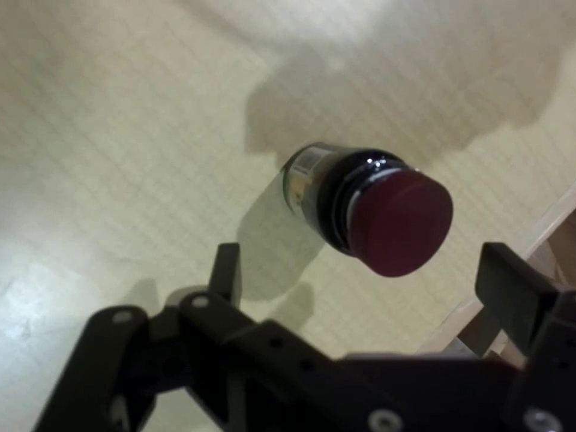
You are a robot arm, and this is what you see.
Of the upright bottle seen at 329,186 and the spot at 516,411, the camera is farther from the upright bottle seen at 329,186.
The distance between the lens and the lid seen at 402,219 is 6.2in.
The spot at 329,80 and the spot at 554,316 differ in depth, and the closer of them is the spot at 554,316.
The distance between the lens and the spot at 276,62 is 8.9in.
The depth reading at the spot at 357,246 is 6.3in.
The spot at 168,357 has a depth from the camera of 4.4in.
